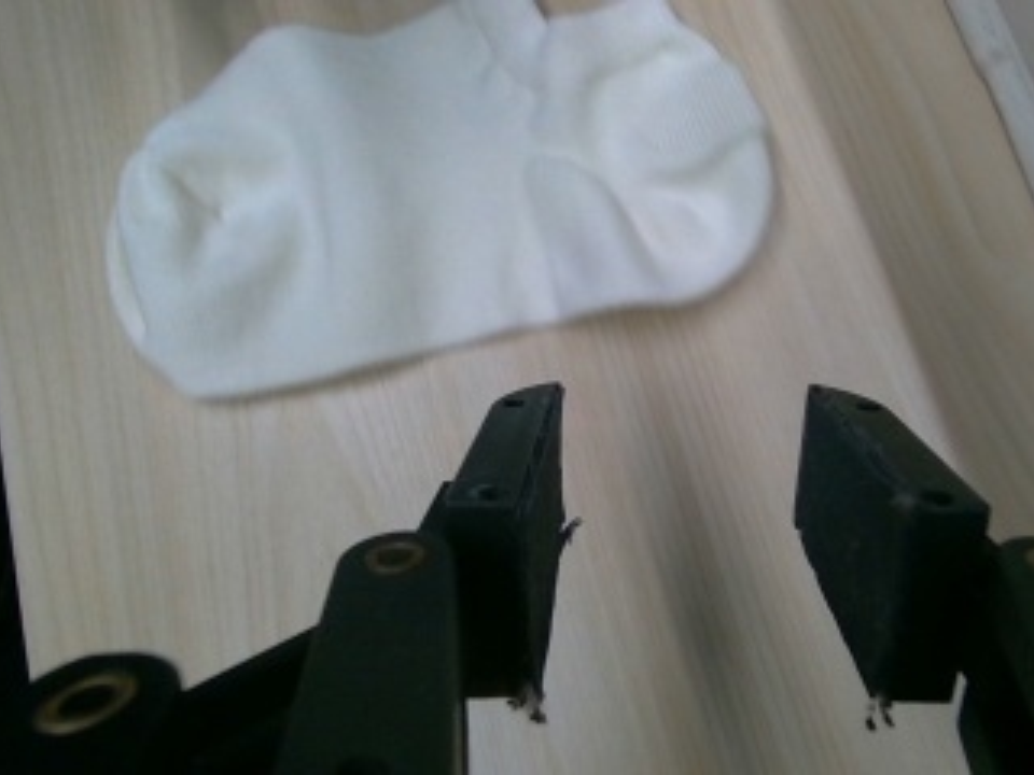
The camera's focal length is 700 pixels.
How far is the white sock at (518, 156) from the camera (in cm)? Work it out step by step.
True span ≈ 15.8 cm
Edge pixels: (108, 245), (753, 106)
Apparent span = √((753 - 108)² + (245 - 106)²) = 660 px
Depth = focal length × true span / apparent span = 700 × 15.8 / 660 = 16.8 cm
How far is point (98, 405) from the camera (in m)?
0.16
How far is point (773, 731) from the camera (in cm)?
14.1
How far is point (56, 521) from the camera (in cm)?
15.6
